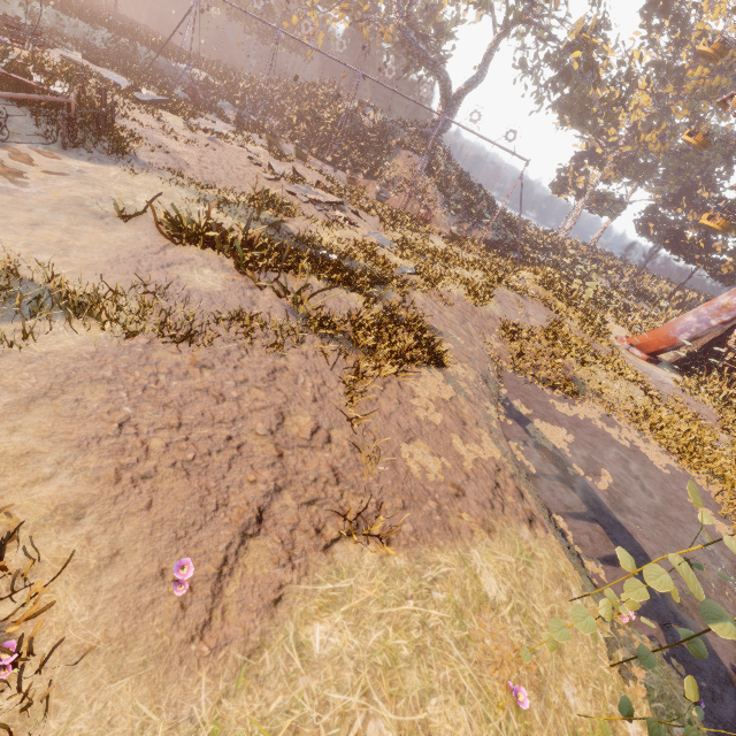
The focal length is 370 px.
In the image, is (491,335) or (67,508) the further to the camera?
(491,335)

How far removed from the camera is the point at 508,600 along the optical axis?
4754mm

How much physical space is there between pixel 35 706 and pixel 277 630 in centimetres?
169

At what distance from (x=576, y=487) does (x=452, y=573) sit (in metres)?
5.16

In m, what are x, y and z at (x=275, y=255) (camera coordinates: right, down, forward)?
(-2.35, -2.85, 9.35)

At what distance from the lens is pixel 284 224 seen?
491 inches

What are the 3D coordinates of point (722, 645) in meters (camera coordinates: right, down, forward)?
(6.10, 4.78, 6.33)

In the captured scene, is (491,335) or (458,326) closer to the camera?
(458,326)

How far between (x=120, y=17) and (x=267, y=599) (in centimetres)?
6194

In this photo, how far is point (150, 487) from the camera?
3.95 metres

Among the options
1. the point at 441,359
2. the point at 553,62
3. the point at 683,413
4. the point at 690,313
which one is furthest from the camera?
the point at 553,62

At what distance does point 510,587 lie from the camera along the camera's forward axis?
4.93m

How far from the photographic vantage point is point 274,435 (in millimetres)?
5184

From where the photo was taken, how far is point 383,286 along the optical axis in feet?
37.2

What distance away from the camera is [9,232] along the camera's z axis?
6.33m

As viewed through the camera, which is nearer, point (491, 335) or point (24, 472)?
point (24, 472)

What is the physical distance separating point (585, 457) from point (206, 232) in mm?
10796

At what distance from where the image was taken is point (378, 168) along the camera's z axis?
30.8m

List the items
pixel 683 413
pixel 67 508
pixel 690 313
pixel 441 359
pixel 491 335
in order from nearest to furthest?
1. pixel 67 508
2. pixel 441 359
3. pixel 491 335
4. pixel 683 413
5. pixel 690 313

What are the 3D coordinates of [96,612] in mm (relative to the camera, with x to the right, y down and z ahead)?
(-2211, 1987, 2992)

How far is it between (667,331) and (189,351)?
76.8 feet

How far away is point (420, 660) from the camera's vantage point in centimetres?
368

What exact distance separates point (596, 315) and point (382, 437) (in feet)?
64.1
